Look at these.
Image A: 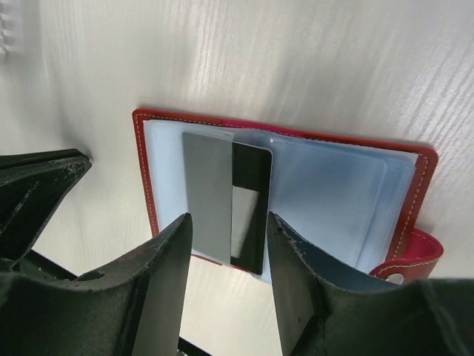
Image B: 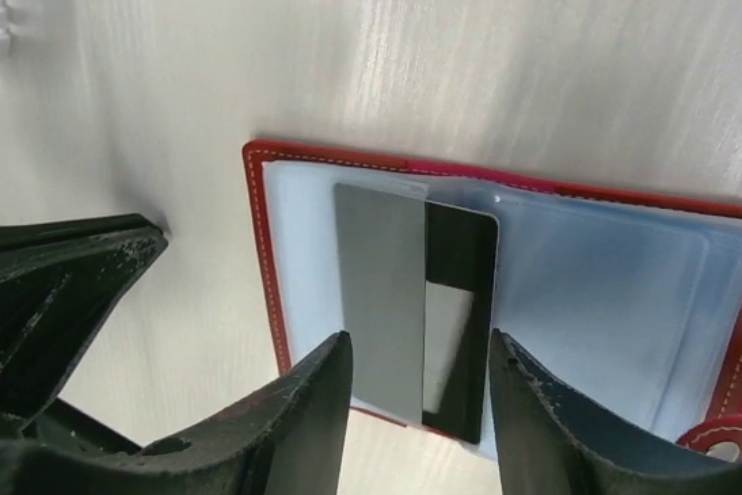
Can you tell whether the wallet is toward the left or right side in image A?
right
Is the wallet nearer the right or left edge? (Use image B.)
right
